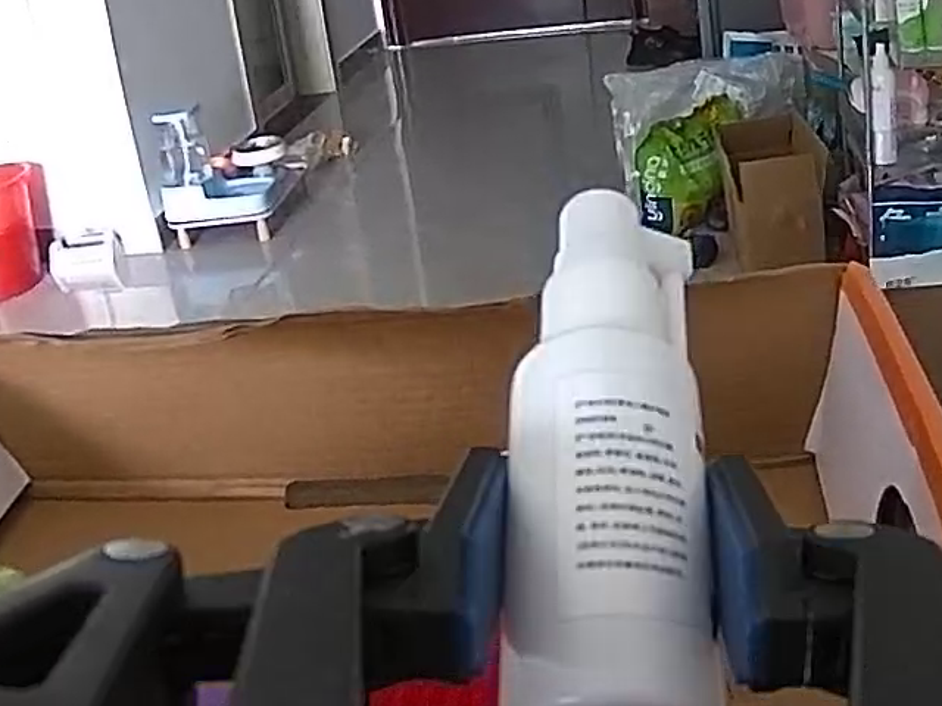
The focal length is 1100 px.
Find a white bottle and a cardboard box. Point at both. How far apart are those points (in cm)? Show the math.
White bottle: pixel (608, 662), depth ~ 10.8 cm
Cardboard box: pixel (771, 163), depth ~ 210.0 cm
Gap across the image ~ 34.8 cm
Depth gap = 210.0 - 10.8 = 199.2 cm
Straight-line distance = sqrt(gap across the image**2 + depth gap**2) = sqrt(34.8**2 + 199.2**2) = 202.2 cm
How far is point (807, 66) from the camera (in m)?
2.500
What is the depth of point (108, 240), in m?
2.736
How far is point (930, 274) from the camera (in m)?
1.539
